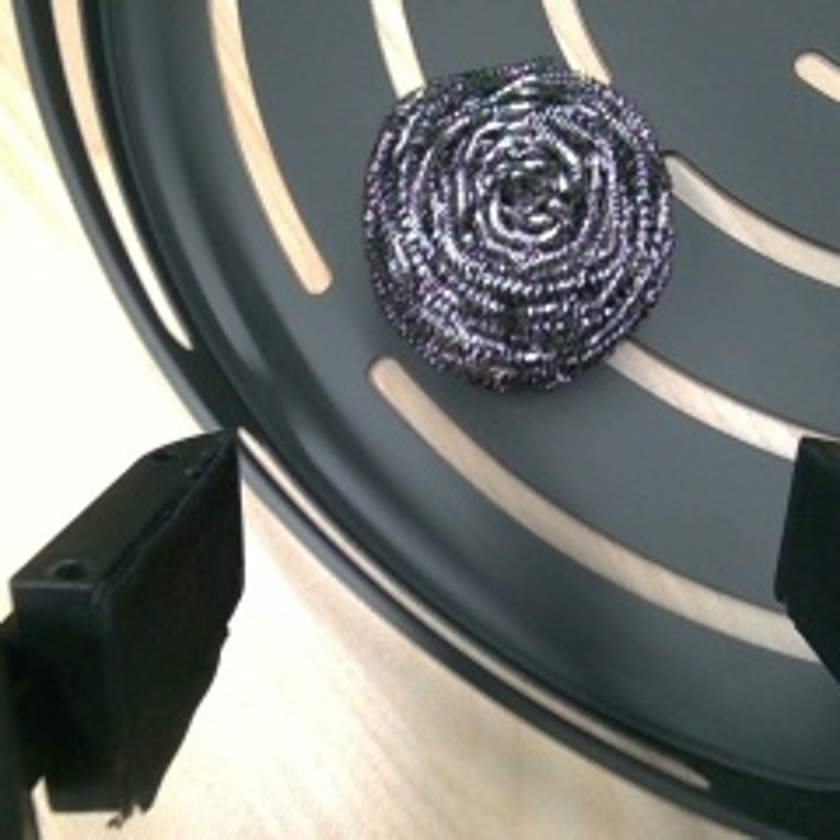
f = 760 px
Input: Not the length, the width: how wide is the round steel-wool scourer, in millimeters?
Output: approximately 56 mm
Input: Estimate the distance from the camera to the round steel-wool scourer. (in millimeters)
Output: approximately 138 mm
